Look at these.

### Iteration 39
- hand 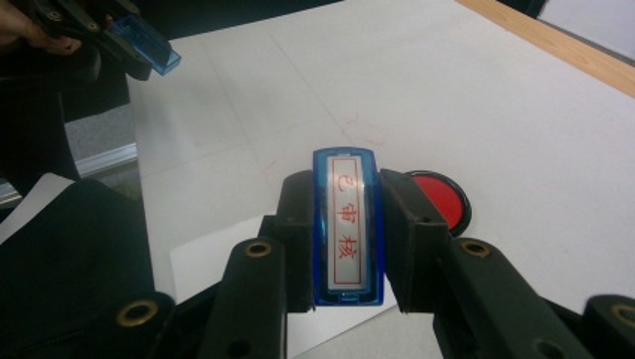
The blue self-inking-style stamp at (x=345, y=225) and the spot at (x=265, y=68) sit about 0.366 meters from each other.
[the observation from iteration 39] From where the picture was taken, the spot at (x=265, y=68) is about 0.412 meters away.

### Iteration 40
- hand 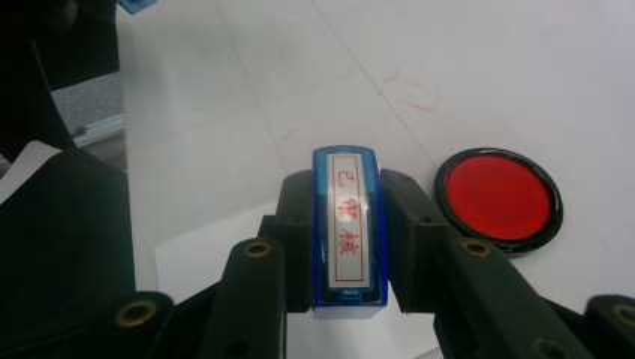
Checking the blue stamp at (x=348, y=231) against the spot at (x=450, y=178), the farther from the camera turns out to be the spot at (x=450, y=178).
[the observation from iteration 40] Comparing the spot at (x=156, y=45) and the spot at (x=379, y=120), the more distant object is the spot at (x=156, y=45).
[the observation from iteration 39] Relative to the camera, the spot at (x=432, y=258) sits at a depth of 0.074 meters.
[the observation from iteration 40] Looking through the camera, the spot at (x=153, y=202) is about 0.220 meters away.
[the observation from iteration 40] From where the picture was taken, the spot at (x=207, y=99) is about 0.269 meters away.
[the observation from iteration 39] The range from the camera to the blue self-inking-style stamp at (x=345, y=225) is 0.087 meters.
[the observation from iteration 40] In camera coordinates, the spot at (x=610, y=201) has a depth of 0.191 meters.
